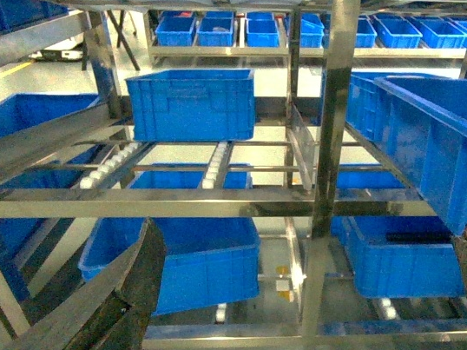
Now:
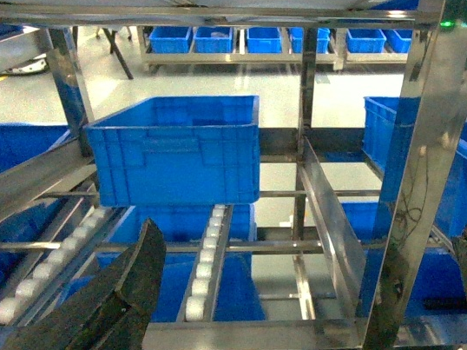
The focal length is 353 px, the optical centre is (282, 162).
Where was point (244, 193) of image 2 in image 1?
[241, 131]
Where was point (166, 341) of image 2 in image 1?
[190, 199]
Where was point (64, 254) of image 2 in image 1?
[114, 164]
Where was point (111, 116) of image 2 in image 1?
[140, 77]
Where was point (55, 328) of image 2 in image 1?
on the gripper
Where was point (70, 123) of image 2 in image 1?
[100, 91]
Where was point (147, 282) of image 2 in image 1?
on the gripper
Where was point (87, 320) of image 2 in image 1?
on the gripper
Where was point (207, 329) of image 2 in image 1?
[216, 194]
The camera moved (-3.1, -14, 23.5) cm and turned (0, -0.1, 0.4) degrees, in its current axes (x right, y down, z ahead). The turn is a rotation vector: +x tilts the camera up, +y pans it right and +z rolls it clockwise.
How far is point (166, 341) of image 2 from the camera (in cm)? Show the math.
In image 1: (190, 199)
Lens distortion: small
Without the rotation = (190, 199) rotated by (0, 0.1, -0.4) degrees = (191, 200)
Parallax in y = 200 - 341 = -141 px
Pixels from centre = 200 - 162 = 38 px
Depth = (focal length · move down - pixels from centre · move ahead) / parallax = (353 · (-14) - 38 · 23.5) / (-141) = (-4942 - 893) / (-141) = -5835 / (-141) = 41.4 cm
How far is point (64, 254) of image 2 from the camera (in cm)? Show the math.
In image 1: (114, 164)
Lens distortion: small
Without the rotation = (114, 164) rotated by (0, 0.1, -0.4) degrees = (115, 165)
Parallax in y = 165 - 254 = -89 px
Pixels from centre = 165 - 162 = 3 px
Depth = (focal length · move down - pixels from centre · move ahead) / parallax = (353 · (-14) - 3 · 23.5) / (-89) = (-4942 - 70.5) / (-89) = -5012.5 / (-89) = 56.3 cm
